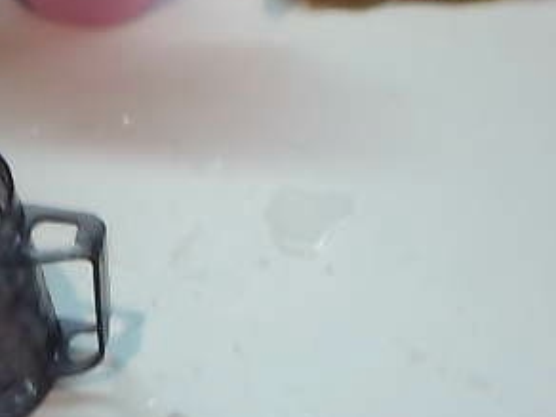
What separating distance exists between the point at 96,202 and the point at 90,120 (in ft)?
0.190

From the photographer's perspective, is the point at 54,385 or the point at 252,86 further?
the point at 252,86

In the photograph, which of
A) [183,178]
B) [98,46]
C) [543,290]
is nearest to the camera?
[543,290]

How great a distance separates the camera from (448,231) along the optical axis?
397mm

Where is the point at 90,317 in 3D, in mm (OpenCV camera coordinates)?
(-81, 47, 370)

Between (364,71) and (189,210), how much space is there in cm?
13.2

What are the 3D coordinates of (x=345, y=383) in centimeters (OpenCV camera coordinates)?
(2.6, 6.9, 34.8)

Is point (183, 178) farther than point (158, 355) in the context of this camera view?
Yes

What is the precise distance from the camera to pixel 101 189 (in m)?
0.418

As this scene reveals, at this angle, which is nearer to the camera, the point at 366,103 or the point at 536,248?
the point at 536,248

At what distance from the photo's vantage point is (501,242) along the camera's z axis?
1.289 ft

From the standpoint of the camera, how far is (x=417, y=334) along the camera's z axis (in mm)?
363

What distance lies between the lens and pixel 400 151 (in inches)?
16.94

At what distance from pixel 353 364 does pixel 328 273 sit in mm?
46

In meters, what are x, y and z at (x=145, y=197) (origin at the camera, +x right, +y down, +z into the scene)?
(-0.064, -0.005, 0.414)

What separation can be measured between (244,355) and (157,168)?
0.115 metres

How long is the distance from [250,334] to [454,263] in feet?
0.312

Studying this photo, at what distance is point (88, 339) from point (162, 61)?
18.1 centimetres

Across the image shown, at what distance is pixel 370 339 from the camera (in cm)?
36.1

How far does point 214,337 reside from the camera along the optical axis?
1.191 feet

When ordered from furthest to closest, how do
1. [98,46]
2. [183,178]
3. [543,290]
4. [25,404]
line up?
[98,46], [183,178], [543,290], [25,404]

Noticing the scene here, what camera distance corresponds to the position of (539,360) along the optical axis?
35.5 cm

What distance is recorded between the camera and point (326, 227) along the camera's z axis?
0.400 metres
